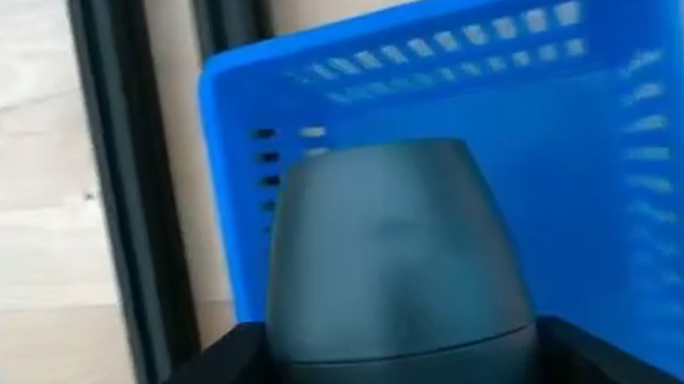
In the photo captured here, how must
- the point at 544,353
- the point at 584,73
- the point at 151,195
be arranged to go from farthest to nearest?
the point at 151,195 > the point at 584,73 > the point at 544,353

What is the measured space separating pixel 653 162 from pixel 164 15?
18.0cm

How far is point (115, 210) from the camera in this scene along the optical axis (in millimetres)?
234

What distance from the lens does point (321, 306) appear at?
8.0 cm

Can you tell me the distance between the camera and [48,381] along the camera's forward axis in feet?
0.963

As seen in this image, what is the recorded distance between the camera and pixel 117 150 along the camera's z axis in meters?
0.235

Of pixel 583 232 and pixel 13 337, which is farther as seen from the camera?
pixel 13 337

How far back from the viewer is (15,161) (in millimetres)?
283

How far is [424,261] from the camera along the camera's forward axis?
0.260 feet

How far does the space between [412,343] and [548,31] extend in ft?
0.310

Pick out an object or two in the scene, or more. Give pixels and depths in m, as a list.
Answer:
- blue bin (623, 173): 0.166 m

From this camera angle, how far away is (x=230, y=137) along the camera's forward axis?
0.518 feet

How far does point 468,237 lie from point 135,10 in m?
0.195

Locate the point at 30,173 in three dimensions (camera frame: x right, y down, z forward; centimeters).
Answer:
(-14.7, -0.8, 28.0)

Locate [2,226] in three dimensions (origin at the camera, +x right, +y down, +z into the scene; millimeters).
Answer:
(-169, 17, 295)

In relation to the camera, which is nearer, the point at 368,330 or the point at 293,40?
the point at 368,330

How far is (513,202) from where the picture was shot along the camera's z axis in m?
0.182

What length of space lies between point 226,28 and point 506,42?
102mm
